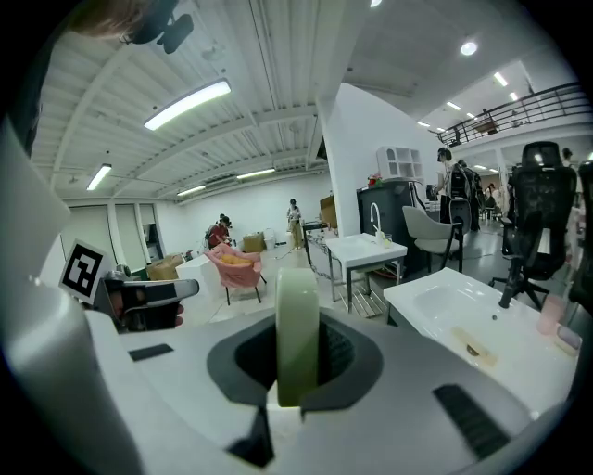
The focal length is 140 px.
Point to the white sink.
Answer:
(519, 357)

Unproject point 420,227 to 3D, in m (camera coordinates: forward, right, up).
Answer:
(0.899, 0.941, 0.081)

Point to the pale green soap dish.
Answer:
[296, 294]

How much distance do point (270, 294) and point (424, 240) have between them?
6.858ft

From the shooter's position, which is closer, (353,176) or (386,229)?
(386,229)

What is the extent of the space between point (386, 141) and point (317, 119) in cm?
155.2

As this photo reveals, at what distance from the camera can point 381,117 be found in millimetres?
2191

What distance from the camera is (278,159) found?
3460mm

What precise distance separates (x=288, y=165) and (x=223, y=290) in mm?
4074

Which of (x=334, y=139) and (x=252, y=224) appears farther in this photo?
(x=252, y=224)

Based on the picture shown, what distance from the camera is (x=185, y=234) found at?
4720 millimetres

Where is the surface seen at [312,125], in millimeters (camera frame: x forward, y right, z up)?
(2235, 235, 2137)

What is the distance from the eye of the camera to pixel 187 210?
14.976ft

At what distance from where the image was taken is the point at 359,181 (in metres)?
2.44

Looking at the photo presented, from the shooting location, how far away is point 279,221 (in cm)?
489.8

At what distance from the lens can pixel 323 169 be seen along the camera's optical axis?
14.628 feet

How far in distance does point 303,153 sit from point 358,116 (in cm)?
169.6

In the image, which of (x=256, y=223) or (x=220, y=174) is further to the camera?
(x=256, y=223)

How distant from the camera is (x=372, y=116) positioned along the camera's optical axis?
2188 millimetres
